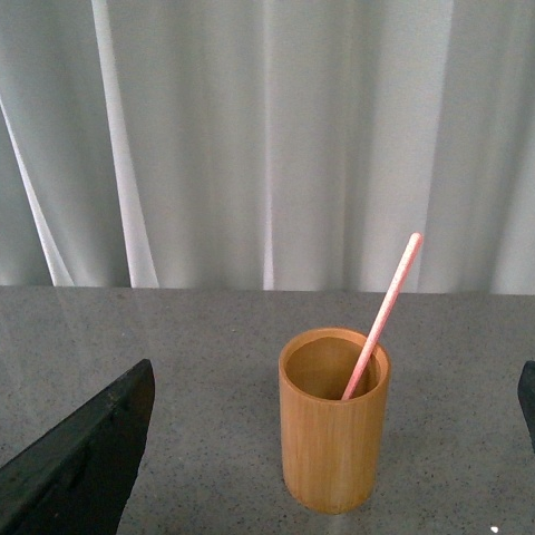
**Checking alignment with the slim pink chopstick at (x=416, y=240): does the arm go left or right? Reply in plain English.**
It's right for the slim pink chopstick at (x=416, y=240).

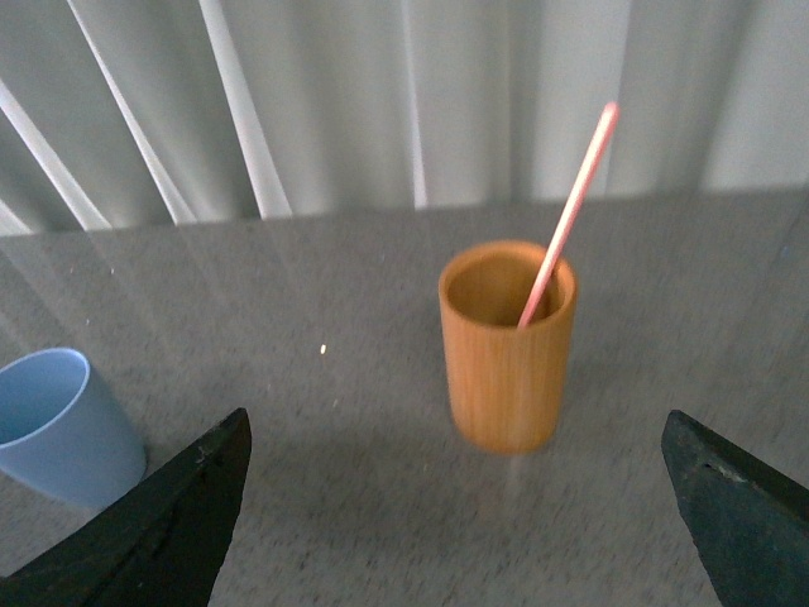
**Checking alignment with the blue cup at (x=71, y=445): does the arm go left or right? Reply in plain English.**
It's left for the blue cup at (x=71, y=445).

